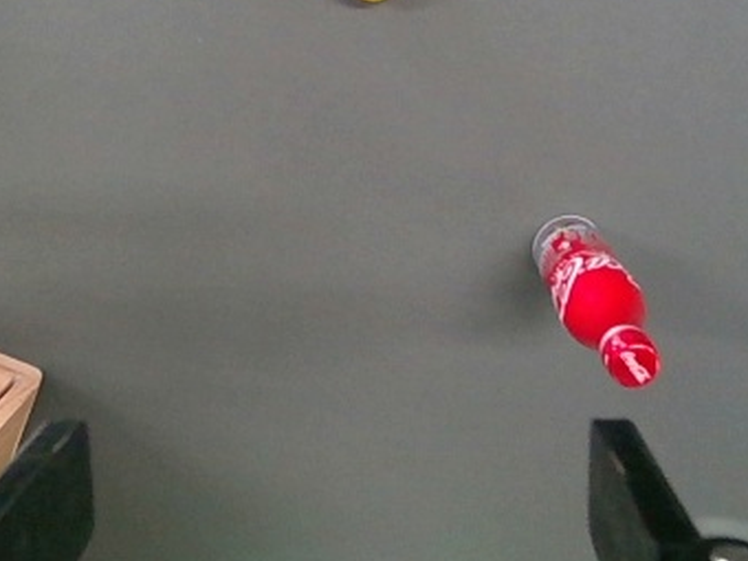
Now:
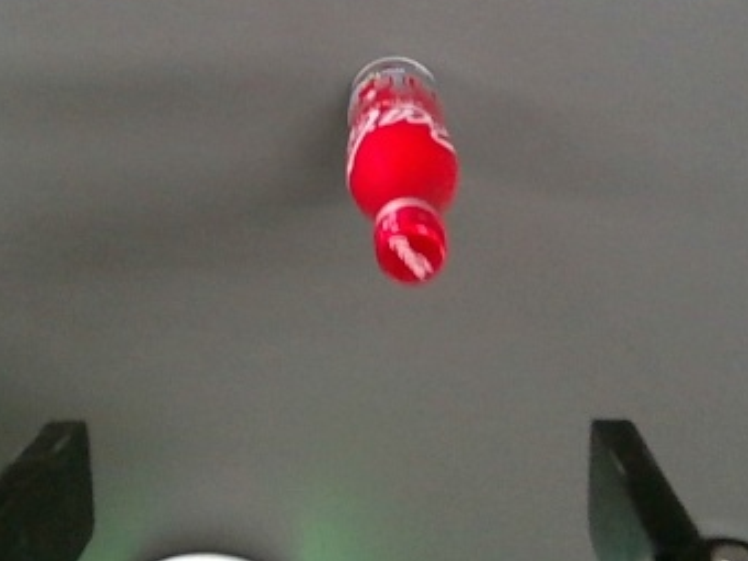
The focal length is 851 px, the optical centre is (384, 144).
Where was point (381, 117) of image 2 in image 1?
[586, 263]
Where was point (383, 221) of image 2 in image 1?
[611, 339]
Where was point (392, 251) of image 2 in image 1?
[622, 362]
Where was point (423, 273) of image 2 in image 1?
[643, 379]
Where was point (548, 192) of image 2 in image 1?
[684, 331]
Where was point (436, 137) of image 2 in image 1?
[630, 280]
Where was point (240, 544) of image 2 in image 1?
out of view
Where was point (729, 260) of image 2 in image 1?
out of view
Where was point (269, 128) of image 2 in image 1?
[466, 266]
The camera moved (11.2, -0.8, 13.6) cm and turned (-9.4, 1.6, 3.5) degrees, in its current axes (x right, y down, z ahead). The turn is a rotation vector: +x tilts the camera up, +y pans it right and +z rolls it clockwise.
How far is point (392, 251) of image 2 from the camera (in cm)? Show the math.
In image 1: (622, 362)
Lens distortion: small
With the camera's turn undone = (622, 362) rotated by (9.4, -1.6, -3.5) degrees = (599, 203)
Shift in x = 599 - 392 = 207 px
Pixels from centre = 599 - 384 = 215 px
Depth = (focal length · move right - pixels from centre · move ahead) / shift = (851 · 11.2 - 215 · 13.6) / 207 = (9531.2 - 2924) / 207 = 6607.2 / 207 = 31.9 cm
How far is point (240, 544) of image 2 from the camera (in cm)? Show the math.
In image 1: out of view, so can't triangulate
Depth by eye ≈ 60.4 cm
